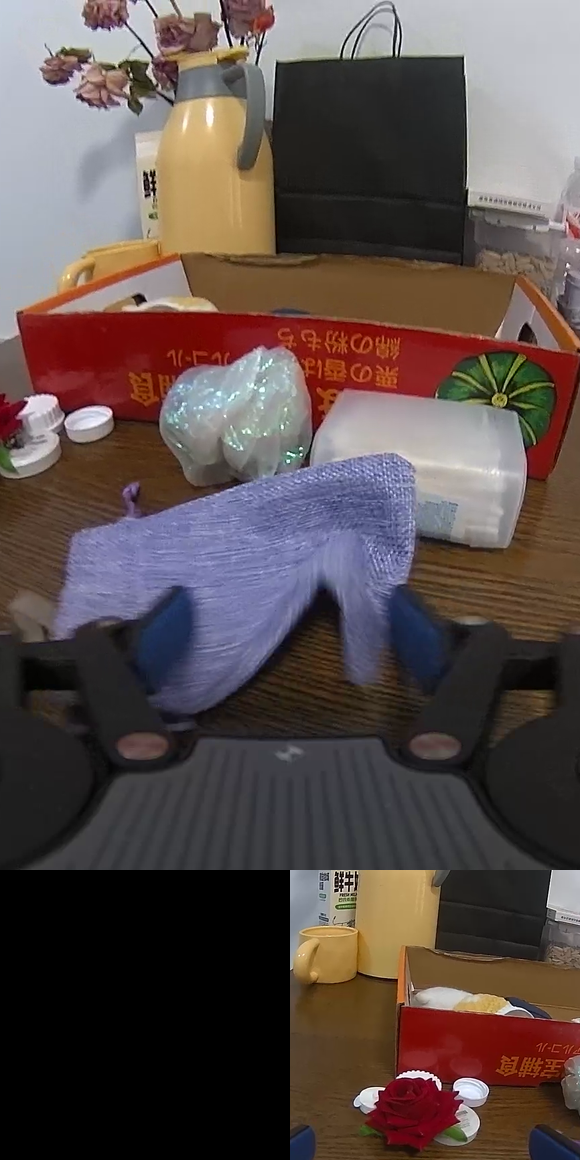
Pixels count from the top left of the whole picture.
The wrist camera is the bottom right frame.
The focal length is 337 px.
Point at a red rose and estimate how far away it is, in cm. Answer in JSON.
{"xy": [413, 1111], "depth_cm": 21.0}
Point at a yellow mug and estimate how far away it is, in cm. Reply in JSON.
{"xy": [328, 960], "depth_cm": 48.4}
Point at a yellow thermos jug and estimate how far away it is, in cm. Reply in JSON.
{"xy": [400, 893], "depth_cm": 47.8}
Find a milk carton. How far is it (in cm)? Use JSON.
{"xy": [340, 878], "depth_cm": 53.8}
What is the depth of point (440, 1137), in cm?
23.1
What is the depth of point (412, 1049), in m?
0.274
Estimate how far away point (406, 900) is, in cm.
48.4
